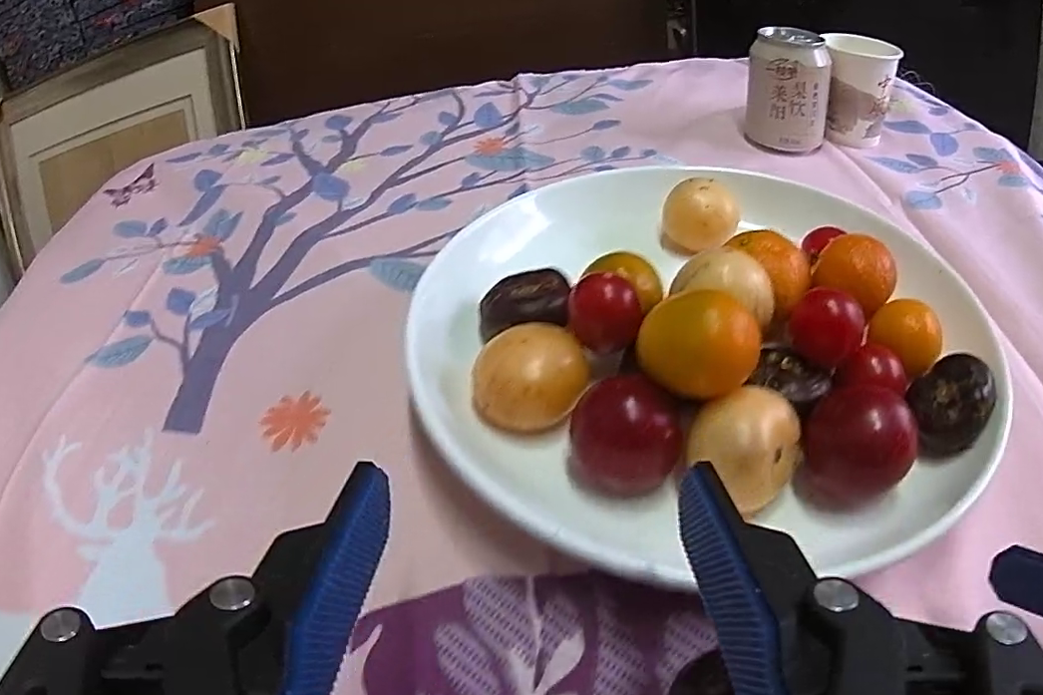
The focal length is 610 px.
Can I get the width of the orange at (699,344) (centimeters)? Just the number. -> 4
How far is the pale drink can at (788,65) from me, looking through this camera (centimeters)? Just the number. -> 39
Tell me the distance from the viewpoint to the white plate at (582,217). (Unit: centimeters) Just the number. -> 33
How far are the orange at (699,344) and the pale drink can at (788,65) from each other (centimeters)? Just the number. -> 31
Distance of the paper cup at (860,60) from the lens (centimeters)? Just the number. -> 39
